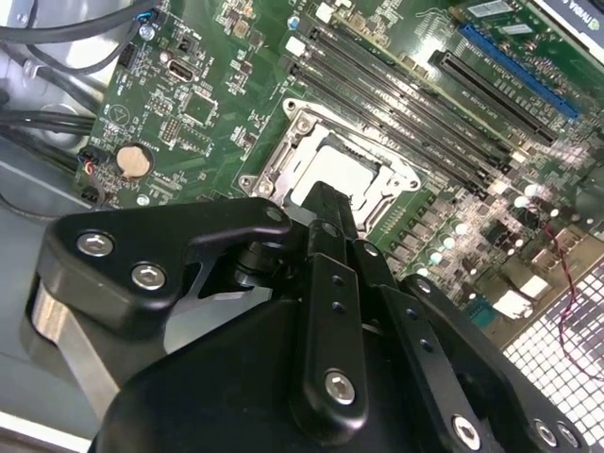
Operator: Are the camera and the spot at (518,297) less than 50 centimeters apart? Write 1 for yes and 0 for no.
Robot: 1
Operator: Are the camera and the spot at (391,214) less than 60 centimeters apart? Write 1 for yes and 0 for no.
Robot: 1
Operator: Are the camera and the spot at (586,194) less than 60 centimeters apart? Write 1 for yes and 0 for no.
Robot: 1
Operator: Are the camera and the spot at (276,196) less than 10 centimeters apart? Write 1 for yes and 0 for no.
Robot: 0
